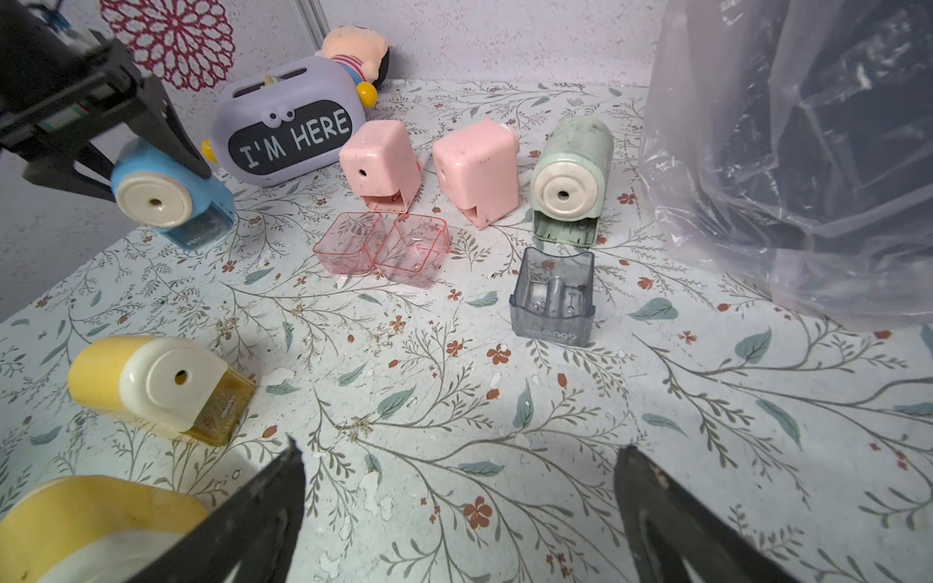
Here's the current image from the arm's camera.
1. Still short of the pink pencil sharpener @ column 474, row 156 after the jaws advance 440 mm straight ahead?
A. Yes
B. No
B.
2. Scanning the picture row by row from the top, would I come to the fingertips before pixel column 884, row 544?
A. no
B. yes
B.
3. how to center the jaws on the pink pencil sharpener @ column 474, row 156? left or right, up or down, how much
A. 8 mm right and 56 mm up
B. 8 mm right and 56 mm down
A.
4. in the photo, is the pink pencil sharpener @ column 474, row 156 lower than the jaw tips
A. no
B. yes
A.
